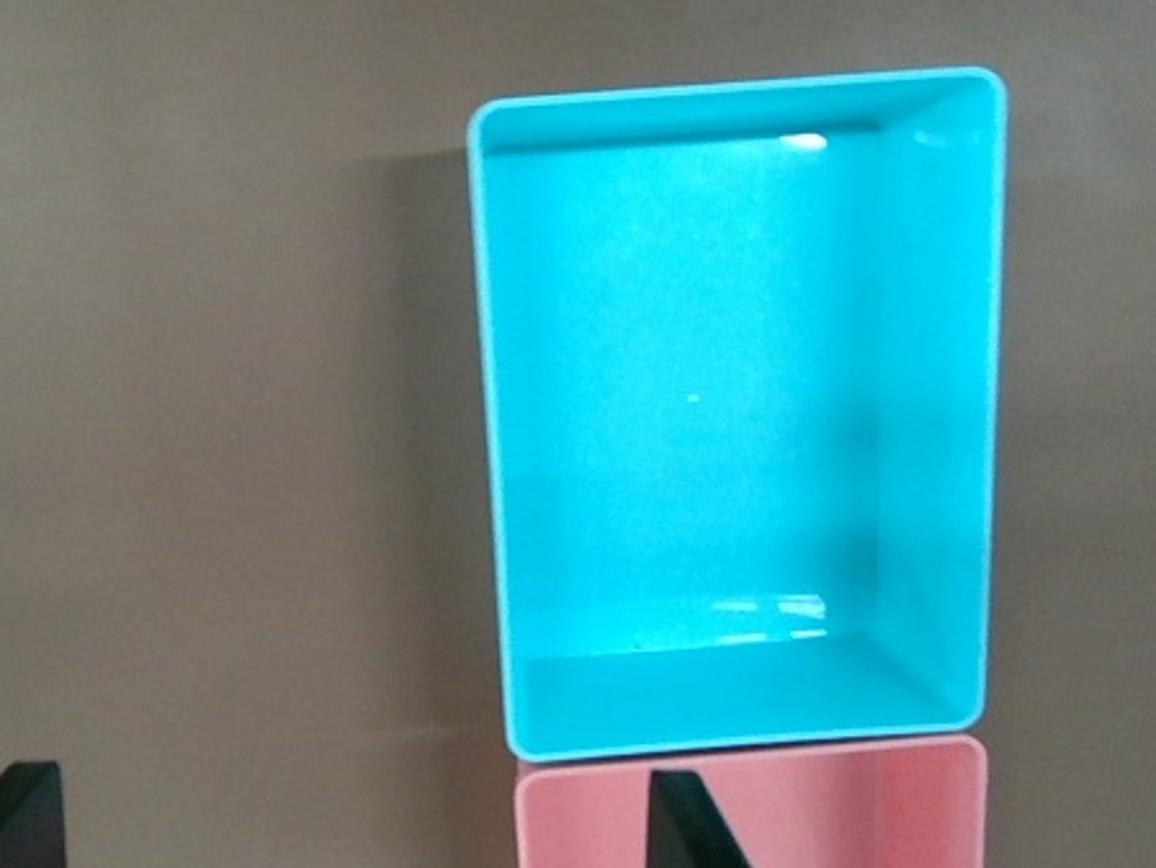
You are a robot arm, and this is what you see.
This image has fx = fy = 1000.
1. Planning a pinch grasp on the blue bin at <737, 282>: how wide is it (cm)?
Roughly 25.4 cm.
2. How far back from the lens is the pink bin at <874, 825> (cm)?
Close to 61.0 cm.
